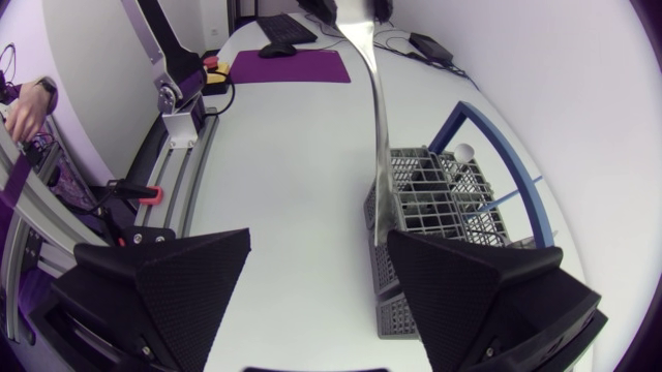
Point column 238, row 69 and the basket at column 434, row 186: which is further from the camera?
Point column 238, row 69

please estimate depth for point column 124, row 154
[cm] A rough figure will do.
Around 110 centimetres

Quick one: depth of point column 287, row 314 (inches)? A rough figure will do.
Around 10 inches

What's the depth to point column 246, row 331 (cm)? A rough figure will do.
Around 23 centimetres

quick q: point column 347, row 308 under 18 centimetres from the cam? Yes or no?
No

